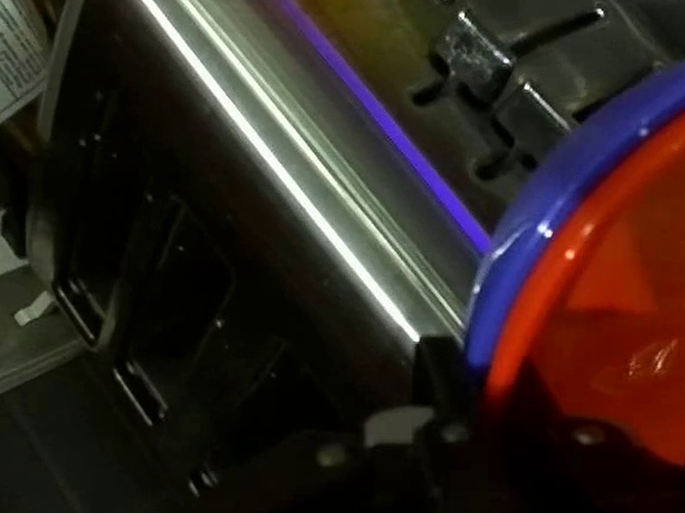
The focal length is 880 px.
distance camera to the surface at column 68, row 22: 13.2 in
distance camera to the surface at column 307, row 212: 11.4 in
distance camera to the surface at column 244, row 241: 12.0 in
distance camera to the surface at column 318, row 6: 12.3 in
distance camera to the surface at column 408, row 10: 12.6 in
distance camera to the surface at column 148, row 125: 12.8 in
